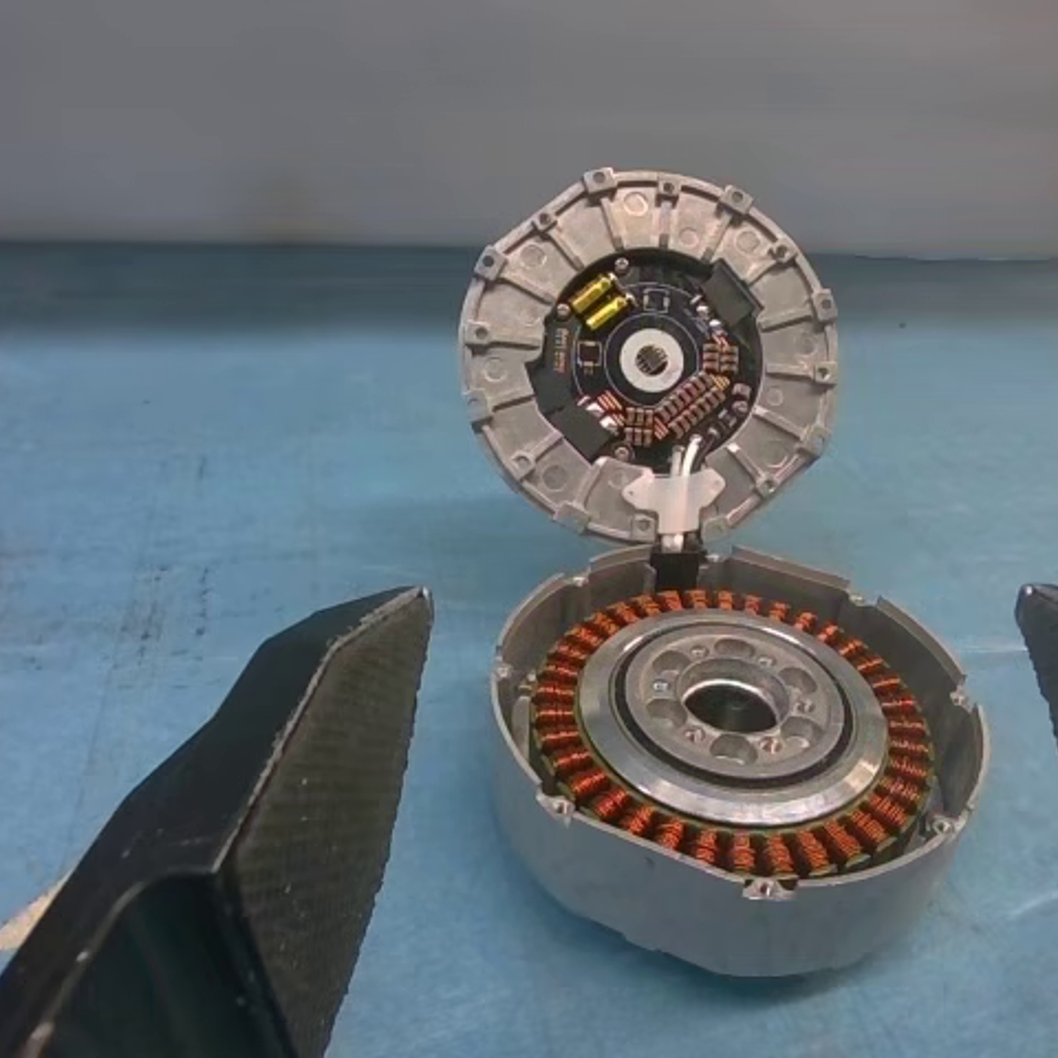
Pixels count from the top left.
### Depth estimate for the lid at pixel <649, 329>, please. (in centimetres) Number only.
20.9

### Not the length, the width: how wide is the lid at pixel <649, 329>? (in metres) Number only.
0.087

